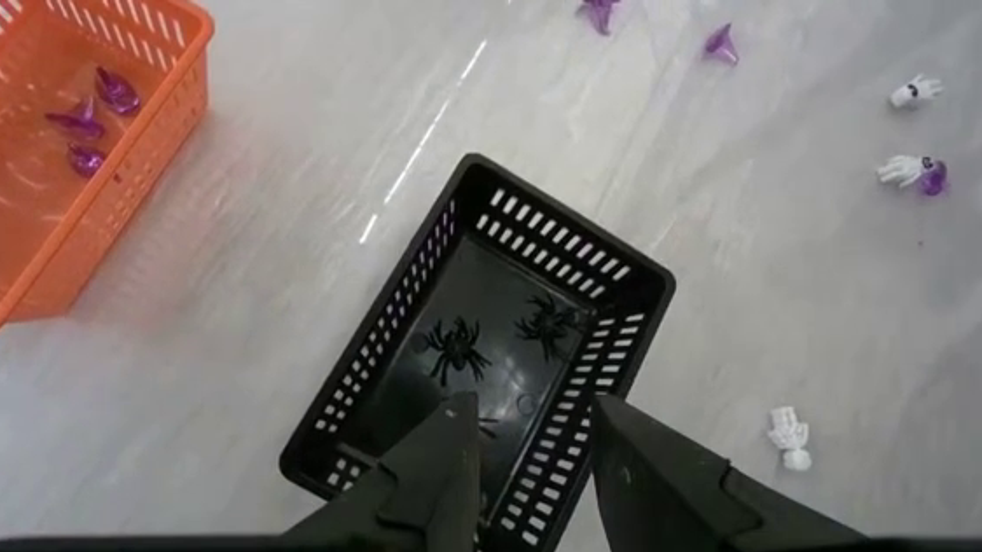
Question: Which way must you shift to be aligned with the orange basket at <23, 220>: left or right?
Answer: Left.

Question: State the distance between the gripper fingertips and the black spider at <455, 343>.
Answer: 176 mm.

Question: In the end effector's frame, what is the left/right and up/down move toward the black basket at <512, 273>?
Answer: Right by 4 mm and down by 23 mm.

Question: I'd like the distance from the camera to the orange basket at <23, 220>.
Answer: 253 mm.

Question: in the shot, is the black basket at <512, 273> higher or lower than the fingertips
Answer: Higher.

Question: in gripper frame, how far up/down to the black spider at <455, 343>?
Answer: Down by 52 mm.

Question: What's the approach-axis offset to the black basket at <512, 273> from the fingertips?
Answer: 190 mm.

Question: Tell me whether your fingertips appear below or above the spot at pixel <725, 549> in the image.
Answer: Above.

